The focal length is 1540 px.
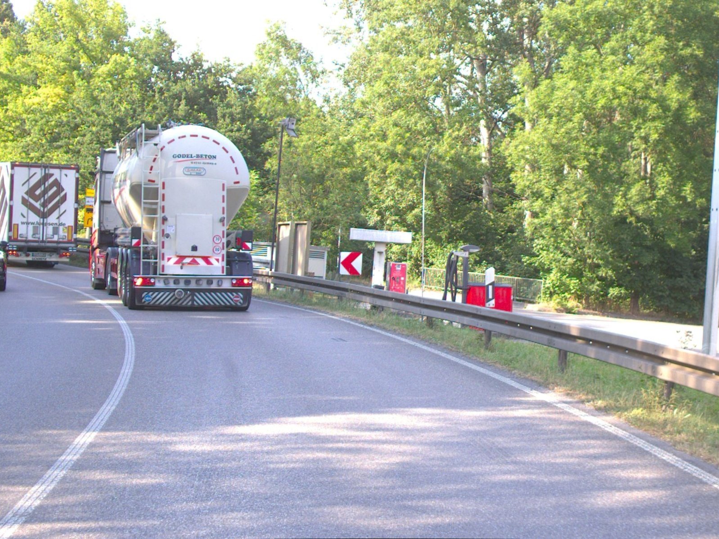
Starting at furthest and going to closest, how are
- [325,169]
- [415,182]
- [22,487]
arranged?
[415,182]
[325,169]
[22,487]

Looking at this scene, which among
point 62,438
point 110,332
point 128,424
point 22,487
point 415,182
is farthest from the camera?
point 415,182

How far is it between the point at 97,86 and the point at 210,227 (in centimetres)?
4634

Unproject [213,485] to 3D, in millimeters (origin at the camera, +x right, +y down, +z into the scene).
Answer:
(-917, 1351, 9706)

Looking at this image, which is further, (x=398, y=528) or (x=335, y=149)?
(x=335, y=149)

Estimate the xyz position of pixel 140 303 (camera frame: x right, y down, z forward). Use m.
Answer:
(-4.44, 0.68, 31.30)

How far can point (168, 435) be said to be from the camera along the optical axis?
1208 cm

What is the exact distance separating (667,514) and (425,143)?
61308mm

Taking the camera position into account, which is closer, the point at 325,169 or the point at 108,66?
the point at 325,169

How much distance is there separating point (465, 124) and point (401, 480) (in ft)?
204

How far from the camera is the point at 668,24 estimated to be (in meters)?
59.2

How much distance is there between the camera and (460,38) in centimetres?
7252

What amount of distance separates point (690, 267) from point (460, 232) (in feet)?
45.5

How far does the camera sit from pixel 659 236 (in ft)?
199

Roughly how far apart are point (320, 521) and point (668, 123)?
51357 millimetres

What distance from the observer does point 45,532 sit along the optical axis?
801 centimetres

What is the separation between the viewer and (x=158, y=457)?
35.9 feet

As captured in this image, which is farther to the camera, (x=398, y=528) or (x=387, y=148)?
(x=387, y=148)

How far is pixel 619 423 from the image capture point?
1316 centimetres

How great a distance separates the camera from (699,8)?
59346 millimetres

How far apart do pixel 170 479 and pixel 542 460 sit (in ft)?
8.73

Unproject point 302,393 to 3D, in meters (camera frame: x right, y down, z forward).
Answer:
(-0.57, 1.23, 15.45)

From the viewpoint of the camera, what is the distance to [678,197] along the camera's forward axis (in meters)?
61.1
